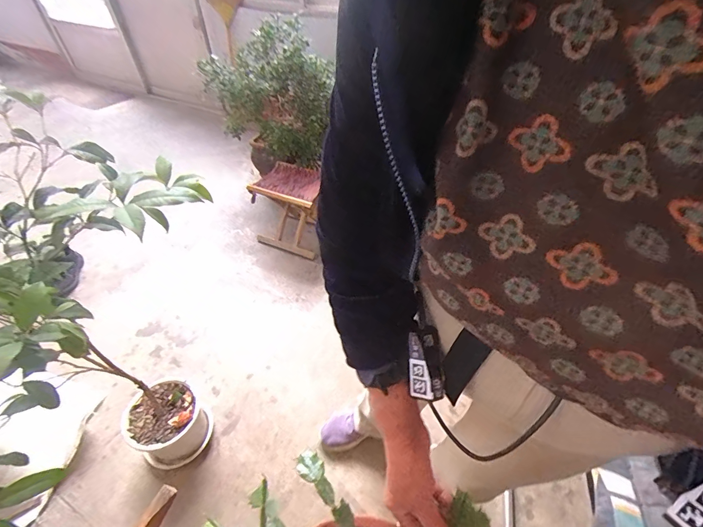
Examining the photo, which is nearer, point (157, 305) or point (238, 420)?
point (238, 420)

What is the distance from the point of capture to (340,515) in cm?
36.5

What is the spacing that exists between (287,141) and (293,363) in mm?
946

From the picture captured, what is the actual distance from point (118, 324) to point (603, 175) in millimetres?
1502

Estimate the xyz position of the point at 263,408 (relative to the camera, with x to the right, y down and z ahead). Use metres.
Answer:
(-0.279, 0.460, 1.120)

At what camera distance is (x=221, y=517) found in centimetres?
90.4

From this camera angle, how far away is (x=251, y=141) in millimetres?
1857

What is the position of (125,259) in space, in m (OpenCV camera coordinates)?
(-0.932, -0.015, 1.460)

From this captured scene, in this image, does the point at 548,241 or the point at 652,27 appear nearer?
the point at 652,27

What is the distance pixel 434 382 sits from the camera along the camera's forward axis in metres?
0.35

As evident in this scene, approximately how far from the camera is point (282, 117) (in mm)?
1888

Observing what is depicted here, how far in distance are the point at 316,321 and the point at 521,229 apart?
4.062ft

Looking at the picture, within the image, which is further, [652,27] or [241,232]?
[241,232]

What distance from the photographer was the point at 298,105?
161.8 cm

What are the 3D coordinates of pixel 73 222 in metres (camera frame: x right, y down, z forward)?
(-0.400, -0.059, 0.510)

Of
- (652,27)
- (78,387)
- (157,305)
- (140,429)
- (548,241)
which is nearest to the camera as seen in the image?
(652,27)

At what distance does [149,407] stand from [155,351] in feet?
1.07

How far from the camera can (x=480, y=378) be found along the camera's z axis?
33.4 centimetres

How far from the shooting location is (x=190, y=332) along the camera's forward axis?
1.33 m

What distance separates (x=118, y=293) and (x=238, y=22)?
185.2 centimetres

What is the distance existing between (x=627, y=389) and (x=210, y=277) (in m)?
1.61

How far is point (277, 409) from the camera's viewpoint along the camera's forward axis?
1.12 meters

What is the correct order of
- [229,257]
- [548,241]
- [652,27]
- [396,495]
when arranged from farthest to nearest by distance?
[229,257]
[396,495]
[548,241]
[652,27]
